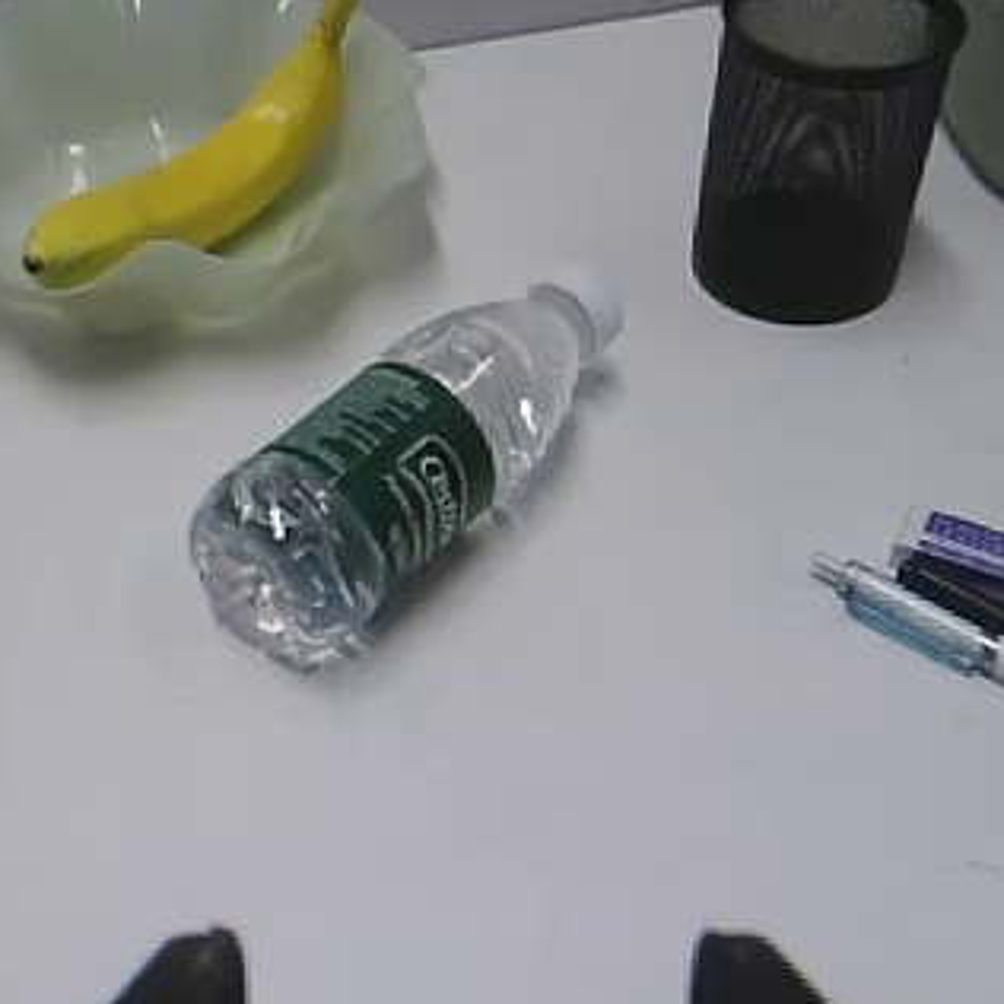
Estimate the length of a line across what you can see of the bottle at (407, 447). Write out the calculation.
Actual size ≈ 5.5 cm
Endpoints: (346, 384), (475, 516)
Size in pixels = √((475 − 346)² + (516 − 384)²) = 185 px
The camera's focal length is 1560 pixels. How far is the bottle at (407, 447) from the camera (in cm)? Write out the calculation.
Distance from the camera = focal length × actual size ÷ size in pixels = 1560 × 5.5 ÷ 185 = 46.4 cm
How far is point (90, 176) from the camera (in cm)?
64.4
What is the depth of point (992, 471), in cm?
52.3
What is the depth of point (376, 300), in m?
0.591
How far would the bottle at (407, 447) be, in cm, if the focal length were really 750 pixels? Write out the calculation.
Distance from the camera = focal length × actual size ÷ size in pixels = 750 × 5.5 ÷ 185 = 22.3 cm
